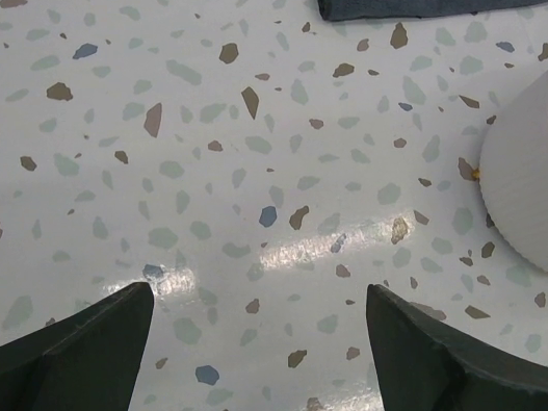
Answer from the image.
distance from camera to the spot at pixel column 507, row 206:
25.4 cm.
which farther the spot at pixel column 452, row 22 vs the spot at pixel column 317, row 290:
The spot at pixel column 452, row 22.
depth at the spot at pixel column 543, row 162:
21.7 cm.
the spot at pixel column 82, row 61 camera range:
31.3 cm.
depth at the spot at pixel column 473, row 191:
30.3 cm.
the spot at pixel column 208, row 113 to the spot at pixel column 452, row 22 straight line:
22.0 cm.
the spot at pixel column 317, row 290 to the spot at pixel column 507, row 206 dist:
13.4 cm.
